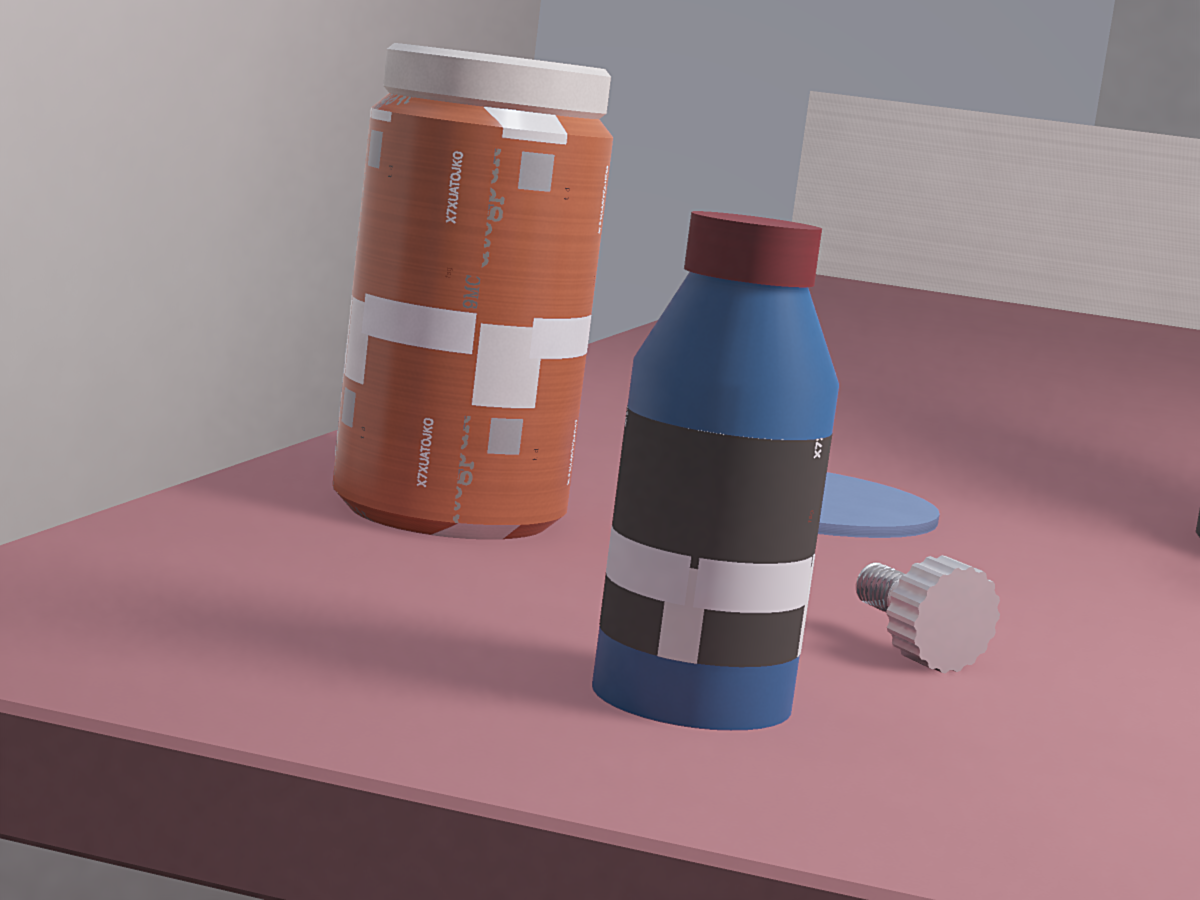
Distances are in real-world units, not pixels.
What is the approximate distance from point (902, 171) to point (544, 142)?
1.178m

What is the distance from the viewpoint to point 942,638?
534 millimetres

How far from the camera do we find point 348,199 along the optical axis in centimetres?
145.4

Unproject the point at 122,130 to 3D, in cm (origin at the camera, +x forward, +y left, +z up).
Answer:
(112.1, 26.0, 17.4)

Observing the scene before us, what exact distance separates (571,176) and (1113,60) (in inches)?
210.92

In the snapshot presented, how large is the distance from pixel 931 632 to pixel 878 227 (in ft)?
4.089

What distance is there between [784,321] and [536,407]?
17.1cm

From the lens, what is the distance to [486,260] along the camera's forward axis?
0.599 metres

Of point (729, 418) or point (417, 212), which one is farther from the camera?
point (417, 212)

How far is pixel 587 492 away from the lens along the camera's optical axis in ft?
2.340

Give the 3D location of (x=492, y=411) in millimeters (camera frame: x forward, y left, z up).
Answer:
(609, 32, 11)

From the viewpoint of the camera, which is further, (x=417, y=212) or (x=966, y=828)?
(x=417, y=212)

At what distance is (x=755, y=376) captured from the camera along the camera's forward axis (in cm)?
45.1

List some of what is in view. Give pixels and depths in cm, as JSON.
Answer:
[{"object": "bottle", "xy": [720, 485], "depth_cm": 45.4}, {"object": "jar", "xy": [472, 293], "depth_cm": 60.1}]

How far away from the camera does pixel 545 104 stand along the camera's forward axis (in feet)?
1.962

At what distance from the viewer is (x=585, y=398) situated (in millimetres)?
922

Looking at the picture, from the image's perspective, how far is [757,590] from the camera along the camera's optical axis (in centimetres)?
46.0
